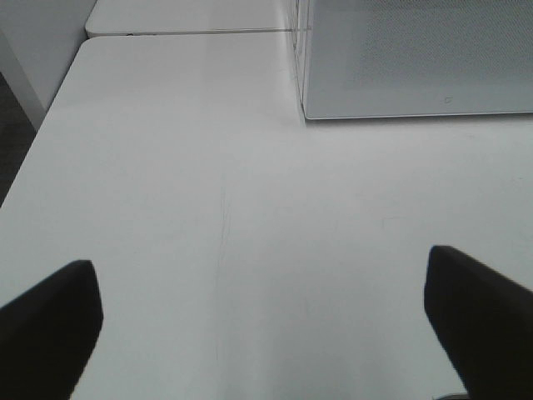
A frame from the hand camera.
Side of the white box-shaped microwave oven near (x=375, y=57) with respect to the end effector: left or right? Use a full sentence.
Horizontally, the white box-shaped microwave oven near (x=375, y=57) is offset from the gripper to the right.
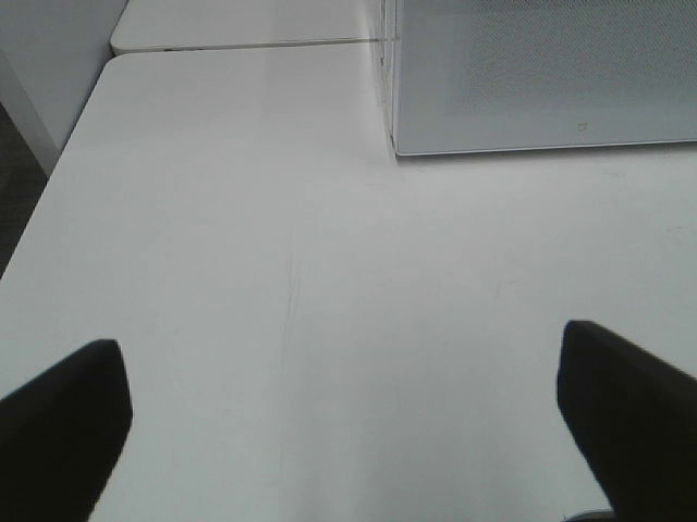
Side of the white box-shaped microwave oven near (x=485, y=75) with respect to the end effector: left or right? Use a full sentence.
Horizontally, the white box-shaped microwave oven near (x=485, y=75) is offset from the gripper to the right.
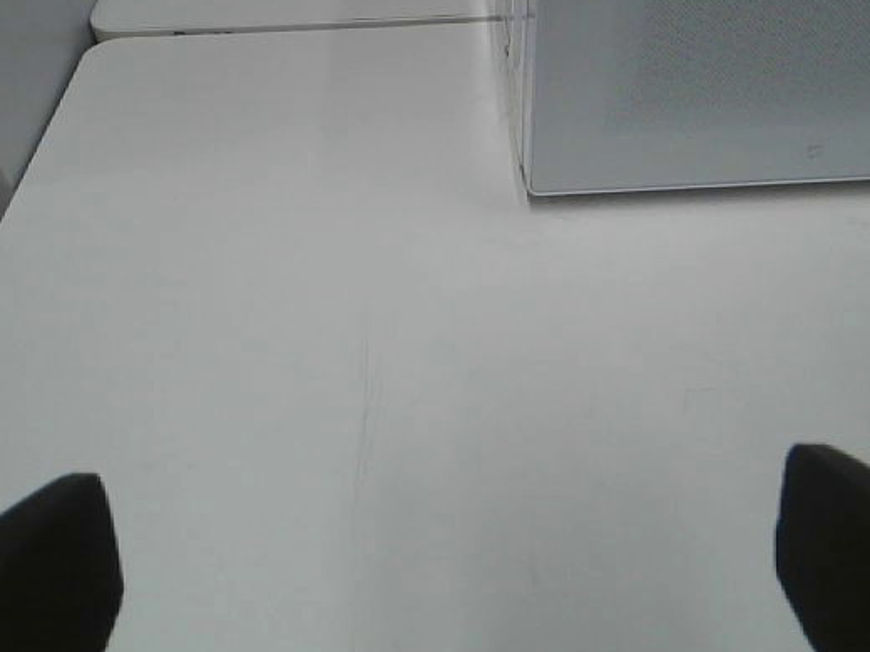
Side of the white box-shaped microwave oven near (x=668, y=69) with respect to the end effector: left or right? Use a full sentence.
Horizontally, the white box-shaped microwave oven near (x=668, y=69) is offset from the gripper to the right.
